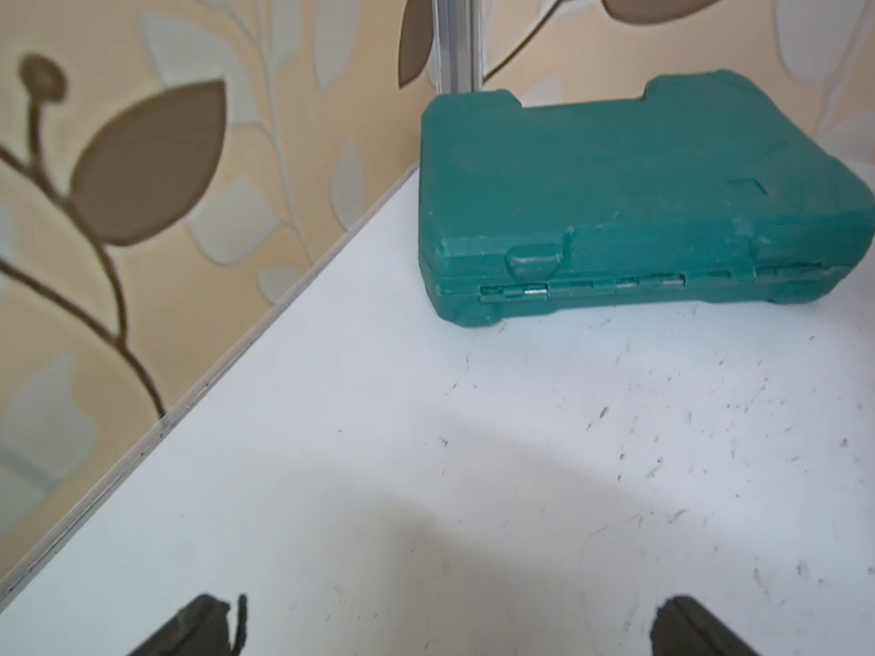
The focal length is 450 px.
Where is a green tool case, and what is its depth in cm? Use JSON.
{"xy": [637, 196], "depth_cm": 24.2}
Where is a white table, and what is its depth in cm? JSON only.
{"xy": [431, 452], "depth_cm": 21.8}
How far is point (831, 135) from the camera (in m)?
0.366
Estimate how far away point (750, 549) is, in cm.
18.2
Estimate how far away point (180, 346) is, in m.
0.278
